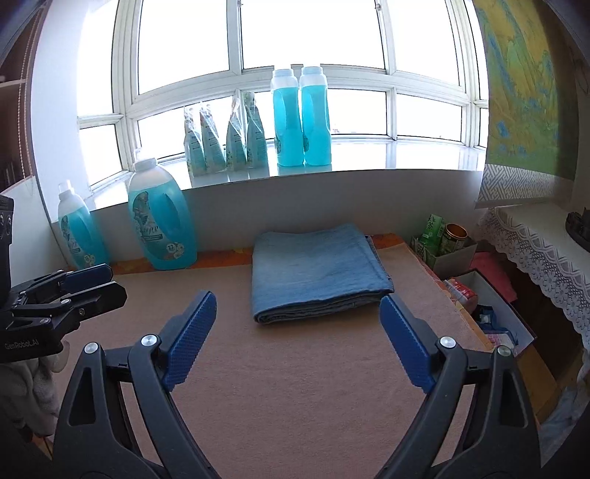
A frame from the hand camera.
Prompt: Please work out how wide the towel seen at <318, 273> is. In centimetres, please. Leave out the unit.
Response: 25.2

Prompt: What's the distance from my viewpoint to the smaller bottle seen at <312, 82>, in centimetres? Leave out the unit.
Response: 49.4

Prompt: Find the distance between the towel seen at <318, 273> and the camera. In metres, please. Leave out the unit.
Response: 0.428

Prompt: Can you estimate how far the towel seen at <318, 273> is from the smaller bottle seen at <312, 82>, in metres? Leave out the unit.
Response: 0.473

